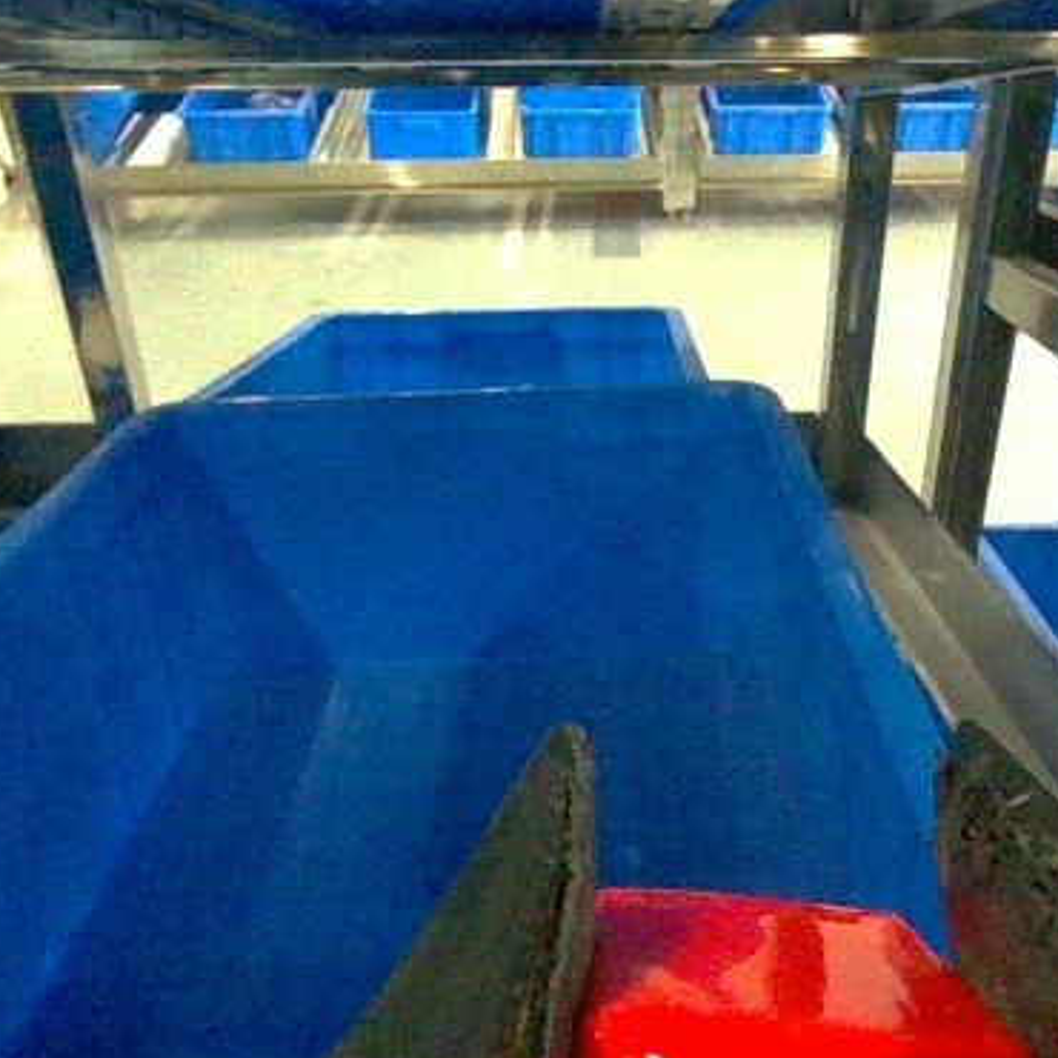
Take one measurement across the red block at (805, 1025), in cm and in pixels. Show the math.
Actual size: about 2.9 cm
Opposite edges: (581, 1025), (1005, 1025)
Size in the image = 1005 - 581 = 424 px
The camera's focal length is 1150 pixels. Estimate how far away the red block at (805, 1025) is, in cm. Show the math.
Depth = focal length * actual size / size in the image = 1150 * 2.9 / 424 = 7.9 cm
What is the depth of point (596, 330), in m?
1.065
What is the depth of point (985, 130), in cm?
92.3
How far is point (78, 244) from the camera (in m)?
0.946
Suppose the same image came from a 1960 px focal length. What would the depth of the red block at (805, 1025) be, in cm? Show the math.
Depth = focal length * actual size / size in the image = 1960 * 2.9 / 424 = 13.4 cm
